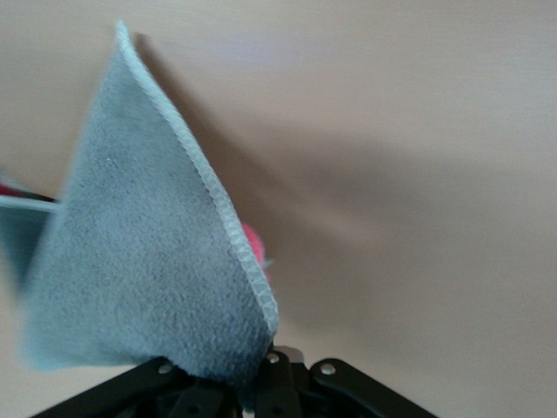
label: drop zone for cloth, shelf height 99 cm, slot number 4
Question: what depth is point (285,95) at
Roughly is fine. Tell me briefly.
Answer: Around 18 cm.

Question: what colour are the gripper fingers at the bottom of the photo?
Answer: the gripper fingers are black.

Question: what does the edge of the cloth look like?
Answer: a stitched, ridged border

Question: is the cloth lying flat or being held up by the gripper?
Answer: it's bunched up and held in the gripper.

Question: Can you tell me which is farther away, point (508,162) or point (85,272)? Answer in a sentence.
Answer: Point (508,162) is the more distant one.

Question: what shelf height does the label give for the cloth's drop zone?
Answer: the label gives a shelf height of 99 cm.

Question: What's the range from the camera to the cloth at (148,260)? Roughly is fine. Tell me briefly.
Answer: 14 cm, roughly.

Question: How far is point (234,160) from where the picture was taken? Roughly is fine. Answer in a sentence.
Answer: I'd estimate 19 cm.

